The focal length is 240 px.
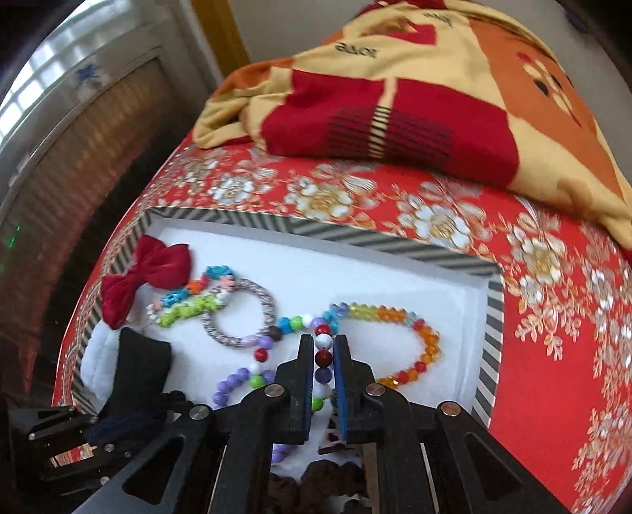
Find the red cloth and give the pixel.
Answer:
(553, 356)

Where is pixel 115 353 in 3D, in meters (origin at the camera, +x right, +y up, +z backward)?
(-0.174, -0.063, -0.149)

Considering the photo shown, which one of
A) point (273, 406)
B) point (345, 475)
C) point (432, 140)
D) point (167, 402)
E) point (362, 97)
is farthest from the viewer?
point (362, 97)

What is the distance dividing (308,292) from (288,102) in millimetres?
234

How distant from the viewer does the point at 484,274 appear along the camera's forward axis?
135 mm

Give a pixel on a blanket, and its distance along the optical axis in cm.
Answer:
(415, 91), 18.2 cm

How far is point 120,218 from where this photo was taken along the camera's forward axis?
36.9 cm

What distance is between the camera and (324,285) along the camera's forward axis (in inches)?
6.84

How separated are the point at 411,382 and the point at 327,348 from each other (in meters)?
0.06

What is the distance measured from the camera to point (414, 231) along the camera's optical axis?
18.4 cm

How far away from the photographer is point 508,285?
149mm

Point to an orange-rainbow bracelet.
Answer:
(395, 316)

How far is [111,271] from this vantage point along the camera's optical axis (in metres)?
0.18

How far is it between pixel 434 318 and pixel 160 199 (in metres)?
0.36

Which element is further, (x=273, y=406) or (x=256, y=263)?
(x=256, y=263)

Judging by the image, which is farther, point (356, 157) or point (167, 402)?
point (356, 157)

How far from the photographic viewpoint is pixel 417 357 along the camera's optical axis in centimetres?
14.1

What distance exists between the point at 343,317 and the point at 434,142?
0.17m

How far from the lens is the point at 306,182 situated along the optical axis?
22.9cm

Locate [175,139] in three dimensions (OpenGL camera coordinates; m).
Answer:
(-0.333, 0.327, -0.427)

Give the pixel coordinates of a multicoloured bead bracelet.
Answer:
[322,358]
